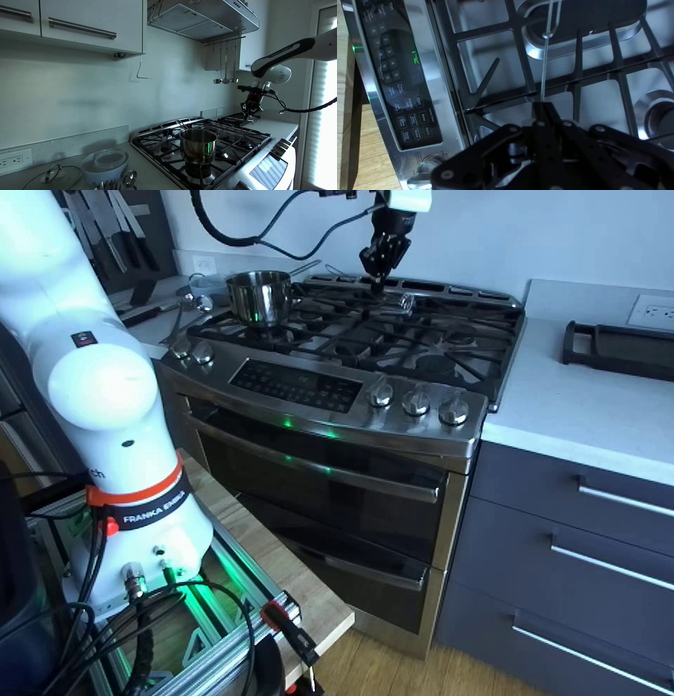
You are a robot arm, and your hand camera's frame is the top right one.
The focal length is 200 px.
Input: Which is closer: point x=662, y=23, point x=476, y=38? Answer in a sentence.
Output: Point x=662, y=23 and point x=476, y=38 differ in depth, and the closer of them is point x=476, y=38.
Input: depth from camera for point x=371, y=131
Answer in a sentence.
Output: The range from the camera to point x=371, y=131 is 115 cm.
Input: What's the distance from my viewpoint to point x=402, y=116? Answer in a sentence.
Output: From where the picture was taken, point x=402, y=116 is about 32 cm away.
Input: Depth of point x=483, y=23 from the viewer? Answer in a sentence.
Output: The z-distance from the camera to point x=483, y=23 is 30 cm.
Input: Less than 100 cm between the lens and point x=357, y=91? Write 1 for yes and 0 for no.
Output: 1
